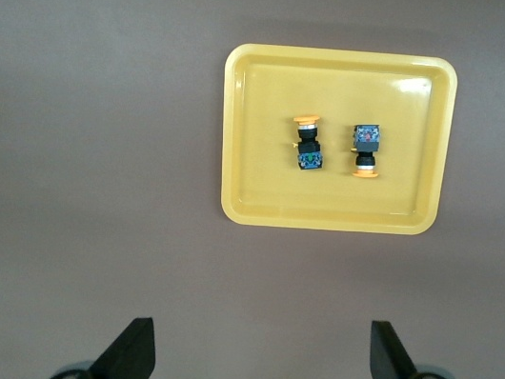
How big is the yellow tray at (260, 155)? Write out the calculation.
Physical span ≈ 33.5 cm
Opposite edges: (223, 132), (447, 147)
Span in pixels = √((447 − 223)² + (147 − 132)²) = 225 px
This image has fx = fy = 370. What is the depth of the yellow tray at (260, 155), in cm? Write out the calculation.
Depth = focal length × physical span ÷ span in pixels = 370 × 33.5 ÷ 225 = 55.1 cm
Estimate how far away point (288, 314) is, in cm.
63.3
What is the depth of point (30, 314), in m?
0.63
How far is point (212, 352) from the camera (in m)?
0.65
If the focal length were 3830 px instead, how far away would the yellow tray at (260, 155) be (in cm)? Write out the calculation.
Depth = focal length × physical span ÷ span in pixels = 3830 × 33.5 ÷ 225 = 570.2 cm
